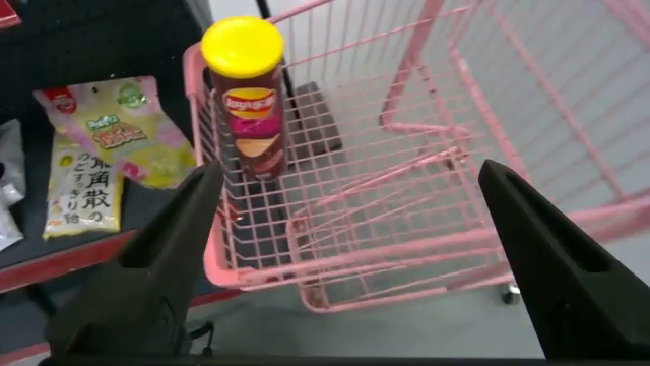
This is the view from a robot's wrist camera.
Q1. Find the distance between the surface at x=222, y=76 and the camera.
A1. ~29.1 centimeters

Q2. What's the straight distance from the surface at x=18, y=267 over to the surface at x=99, y=207?
A2. ~17.1 centimeters

Q3. How far does the camera sit from the surface at x=208, y=308?
A3. ~98.7 centimeters

Q4. Estimate the depth separation of the surface at x=18, y=267 relative to the surface at x=251, y=114.
A4. ~24.0 centimeters

Q5. distance from the surface at x=251, y=114 to the surface at x=208, y=308?
A5. ~82.6 centimeters

Q6. What distance separates the surface at x=99, y=207 from the camera?
A6. ~57.4 centimeters

Q7. For the log: distance between the surface at x=21, y=254 and the surface at x=623, y=83?
A7. ~173.9 centimeters

Q8. I wonder if the surface at x=21, y=254 is further away from the camera than the surface at x=623, y=83.
A8. no

